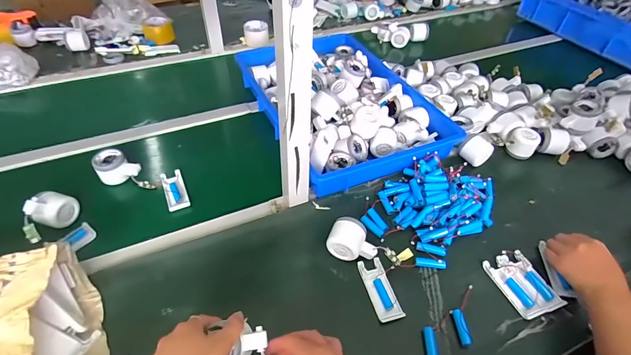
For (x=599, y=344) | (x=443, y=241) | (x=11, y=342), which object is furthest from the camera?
(x=443, y=241)

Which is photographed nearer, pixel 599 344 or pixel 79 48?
pixel 599 344

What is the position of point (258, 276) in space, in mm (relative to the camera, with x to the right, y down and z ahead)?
(-94, 166, 571)

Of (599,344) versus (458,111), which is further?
(458,111)

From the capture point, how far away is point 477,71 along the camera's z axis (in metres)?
1.031

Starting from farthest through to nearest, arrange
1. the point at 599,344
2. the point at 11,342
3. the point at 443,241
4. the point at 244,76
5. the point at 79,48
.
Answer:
1. the point at 79,48
2. the point at 244,76
3. the point at 443,241
4. the point at 599,344
5. the point at 11,342

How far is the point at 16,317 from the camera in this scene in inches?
16.49

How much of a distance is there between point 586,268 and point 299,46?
527 millimetres

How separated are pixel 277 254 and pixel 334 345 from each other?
187 millimetres

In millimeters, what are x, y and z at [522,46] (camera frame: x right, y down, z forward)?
(752, -476, 1248)

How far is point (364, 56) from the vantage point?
3.192 feet

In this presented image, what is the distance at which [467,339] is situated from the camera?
500 millimetres

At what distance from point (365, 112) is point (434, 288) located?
0.375 meters

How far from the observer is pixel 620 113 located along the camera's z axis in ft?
2.761

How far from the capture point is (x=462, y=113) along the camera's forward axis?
0.869 m

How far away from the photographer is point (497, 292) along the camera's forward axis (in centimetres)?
56.9

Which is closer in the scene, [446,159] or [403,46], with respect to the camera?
[446,159]

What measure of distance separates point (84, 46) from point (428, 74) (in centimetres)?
111.4

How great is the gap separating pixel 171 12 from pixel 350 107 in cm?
100.5

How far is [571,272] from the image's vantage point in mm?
528

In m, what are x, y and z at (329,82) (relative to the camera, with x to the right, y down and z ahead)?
(0.037, -0.254, 0.914)

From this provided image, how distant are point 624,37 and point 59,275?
1.754 metres

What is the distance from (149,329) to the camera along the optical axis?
1.670 feet
